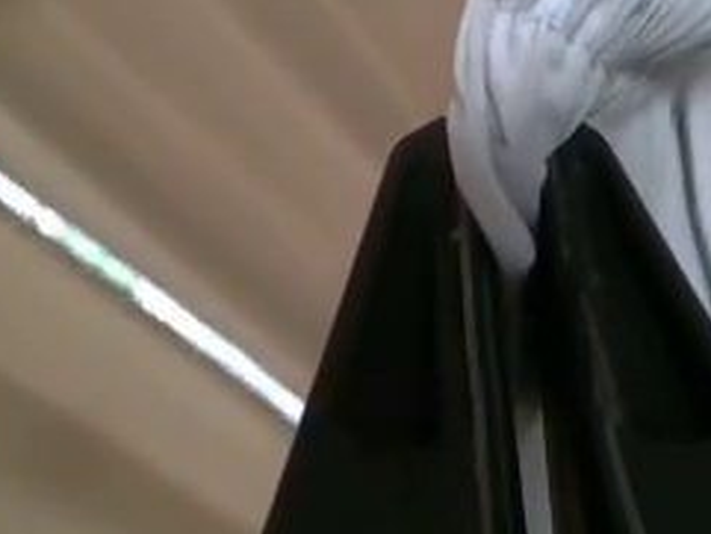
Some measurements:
pixel column 261, row 210–pixel column 157, row 16 distance (m):
0.20
camera proximity pixel column 39, row 101 vs pixel column 39, row 376:
pixel column 39, row 101
camera depth of pixel column 154, row 234 (m):
0.79
camera depth of pixel column 261, row 210 (m):
0.86
pixel column 157, row 16 camera range (m):
0.75
spatial distance pixel column 154, row 234 to pixel column 39, row 376 (m):
0.15
viewer distance to pixel column 278, row 199 (m):
0.87
